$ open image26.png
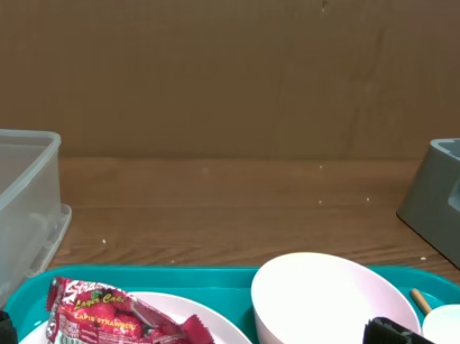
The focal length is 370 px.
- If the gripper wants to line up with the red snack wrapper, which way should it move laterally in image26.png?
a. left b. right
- a. left
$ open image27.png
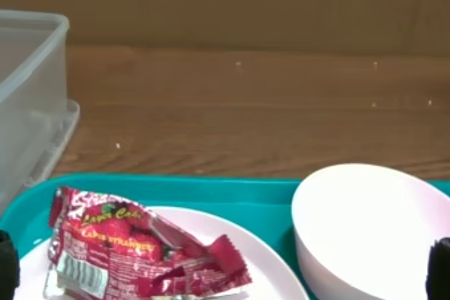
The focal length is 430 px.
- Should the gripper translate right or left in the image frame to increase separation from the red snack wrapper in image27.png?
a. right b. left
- a. right
